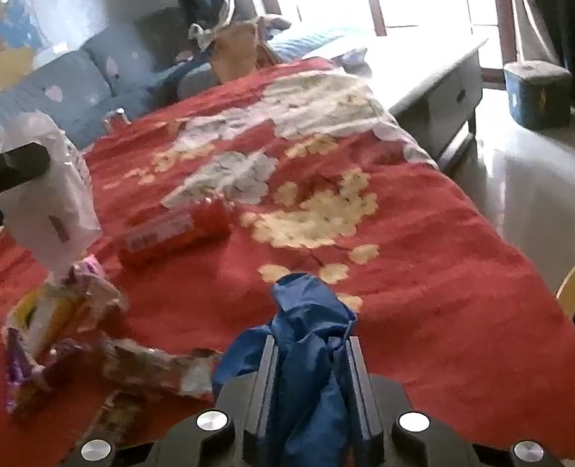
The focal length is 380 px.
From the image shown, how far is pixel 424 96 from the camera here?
2.877 feet

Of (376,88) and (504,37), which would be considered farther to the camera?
(504,37)

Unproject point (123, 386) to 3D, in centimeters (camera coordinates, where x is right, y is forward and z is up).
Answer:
(-8.9, 17.8, -8.0)

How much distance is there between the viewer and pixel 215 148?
0.40 meters

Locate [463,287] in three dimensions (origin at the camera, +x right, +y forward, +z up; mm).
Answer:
(83, 166, -25)

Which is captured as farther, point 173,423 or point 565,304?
point 565,304

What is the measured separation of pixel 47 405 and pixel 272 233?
0.18 metres

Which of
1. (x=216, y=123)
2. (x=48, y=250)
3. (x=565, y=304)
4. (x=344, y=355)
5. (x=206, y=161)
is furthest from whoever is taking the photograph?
(x=216, y=123)

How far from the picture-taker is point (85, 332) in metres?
0.23

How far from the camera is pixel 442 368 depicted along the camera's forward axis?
0.443 feet

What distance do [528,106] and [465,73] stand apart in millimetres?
452

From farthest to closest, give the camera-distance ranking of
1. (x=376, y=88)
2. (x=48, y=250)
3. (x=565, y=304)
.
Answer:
(x=376, y=88)
(x=565, y=304)
(x=48, y=250)

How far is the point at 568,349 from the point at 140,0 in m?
3.49

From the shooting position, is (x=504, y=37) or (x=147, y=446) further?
(x=504, y=37)

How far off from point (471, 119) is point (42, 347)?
1539mm

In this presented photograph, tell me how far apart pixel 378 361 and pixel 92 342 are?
0.16 metres

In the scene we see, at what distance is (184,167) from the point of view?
0.39 m

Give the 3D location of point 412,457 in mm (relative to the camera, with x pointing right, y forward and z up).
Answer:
(25, 66, -46)

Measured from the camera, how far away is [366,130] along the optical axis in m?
0.32

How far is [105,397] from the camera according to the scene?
0.18 meters

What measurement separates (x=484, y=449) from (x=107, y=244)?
332mm

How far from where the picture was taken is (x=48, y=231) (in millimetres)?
166

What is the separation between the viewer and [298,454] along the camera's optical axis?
0.09m
